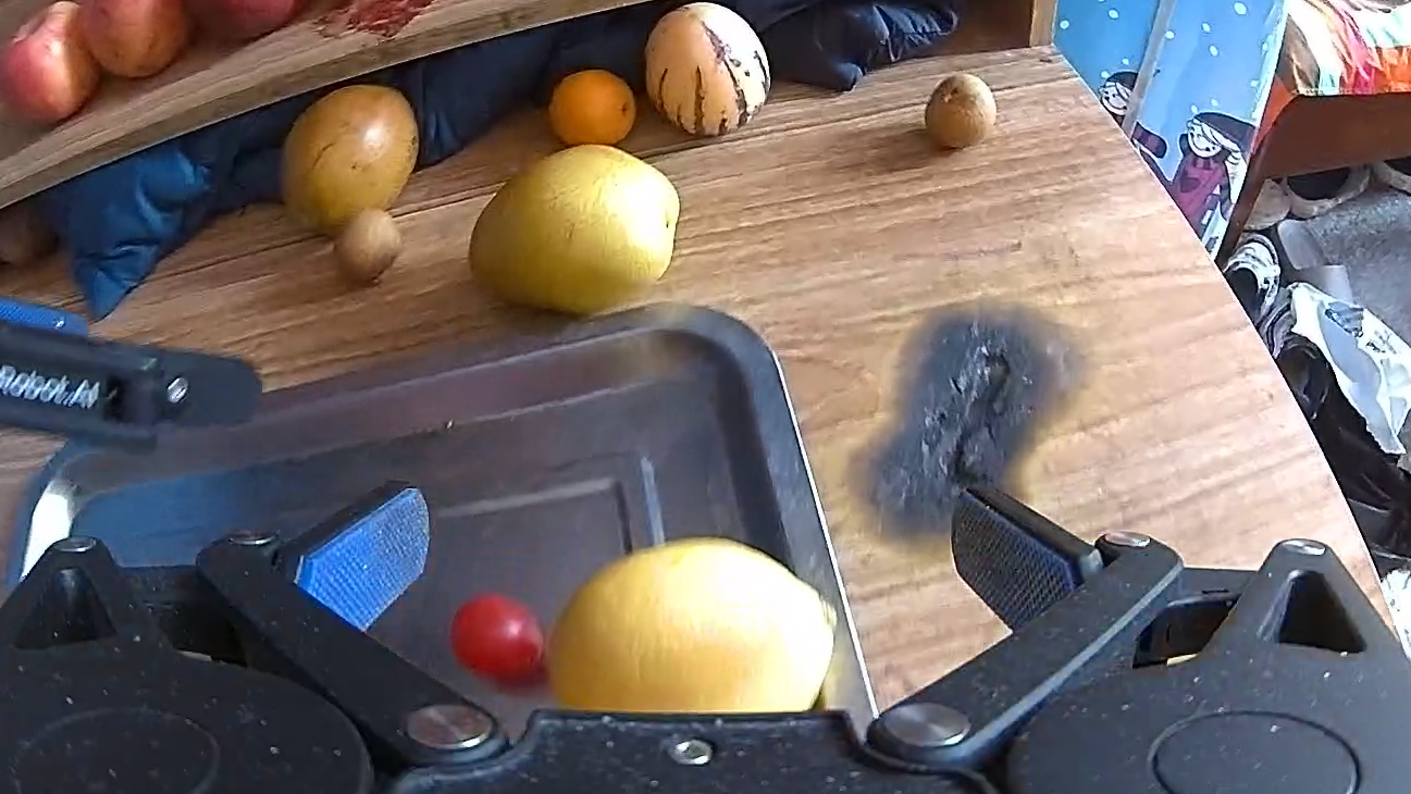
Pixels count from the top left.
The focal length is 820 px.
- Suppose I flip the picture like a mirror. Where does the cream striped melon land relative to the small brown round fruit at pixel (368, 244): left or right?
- left
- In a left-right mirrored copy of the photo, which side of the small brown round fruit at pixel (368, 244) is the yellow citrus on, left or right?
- left
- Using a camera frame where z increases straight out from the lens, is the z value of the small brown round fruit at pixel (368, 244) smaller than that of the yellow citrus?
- no
